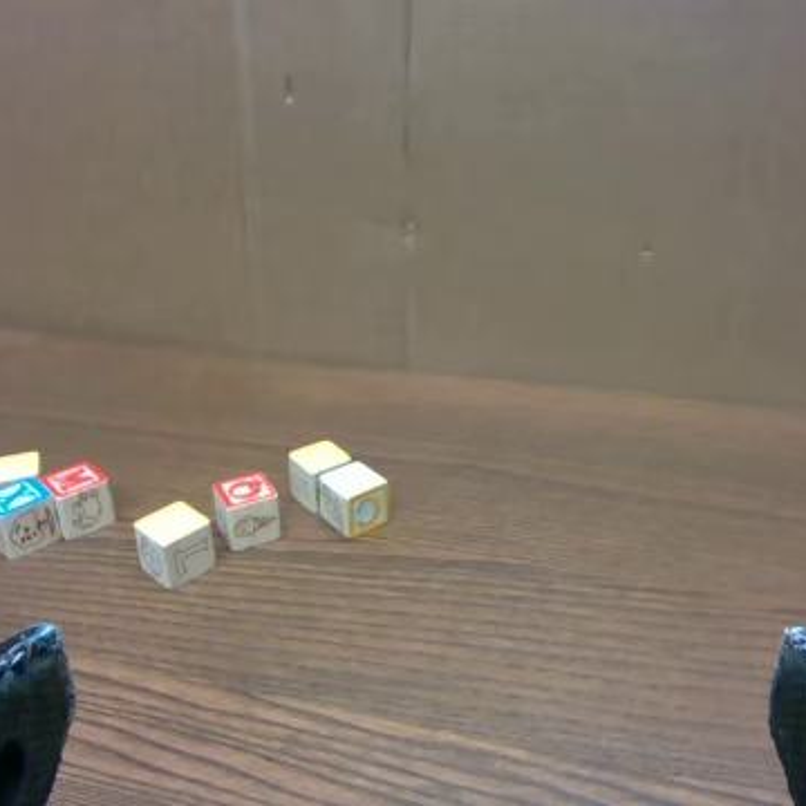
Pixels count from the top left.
Q1. need width of the pale block at (171, 529)
A1. 41 mm

